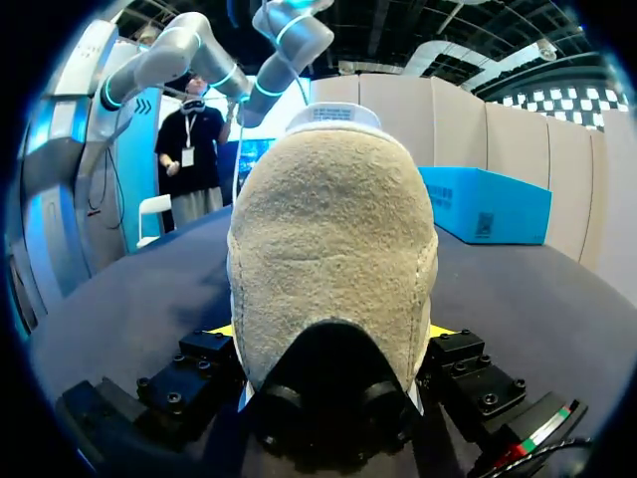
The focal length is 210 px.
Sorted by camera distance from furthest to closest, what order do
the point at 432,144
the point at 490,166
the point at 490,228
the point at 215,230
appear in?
the point at 490,166
the point at 432,144
the point at 215,230
the point at 490,228

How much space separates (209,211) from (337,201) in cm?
141.9

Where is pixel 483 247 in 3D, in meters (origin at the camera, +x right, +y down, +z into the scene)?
(0.279, 0.004, 0.316)

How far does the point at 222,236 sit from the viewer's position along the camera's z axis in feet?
1.180

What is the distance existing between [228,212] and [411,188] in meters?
0.635

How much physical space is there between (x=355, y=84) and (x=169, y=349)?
217.7 cm

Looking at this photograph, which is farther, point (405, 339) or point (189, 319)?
point (189, 319)

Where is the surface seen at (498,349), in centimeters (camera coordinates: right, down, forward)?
(12.7, 8.0, 10.8)

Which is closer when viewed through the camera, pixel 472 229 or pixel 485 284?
pixel 485 284

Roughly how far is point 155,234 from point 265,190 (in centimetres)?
260.2

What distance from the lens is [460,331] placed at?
0.446ft

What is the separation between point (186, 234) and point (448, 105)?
2.130 m

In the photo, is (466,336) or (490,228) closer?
(466,336)

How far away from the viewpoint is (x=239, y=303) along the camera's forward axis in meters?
0.062

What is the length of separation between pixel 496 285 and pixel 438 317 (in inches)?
4.52

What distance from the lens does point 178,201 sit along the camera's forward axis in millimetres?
1044

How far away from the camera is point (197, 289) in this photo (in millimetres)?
188

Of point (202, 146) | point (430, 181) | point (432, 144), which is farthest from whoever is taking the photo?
point (432, 144)

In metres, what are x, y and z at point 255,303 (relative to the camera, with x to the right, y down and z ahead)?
(-0.024, 0.018, 0.060)

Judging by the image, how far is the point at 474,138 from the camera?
1.564 m

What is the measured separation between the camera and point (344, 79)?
155.9cm

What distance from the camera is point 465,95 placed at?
138.0 cm

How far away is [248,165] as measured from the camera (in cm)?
203.2
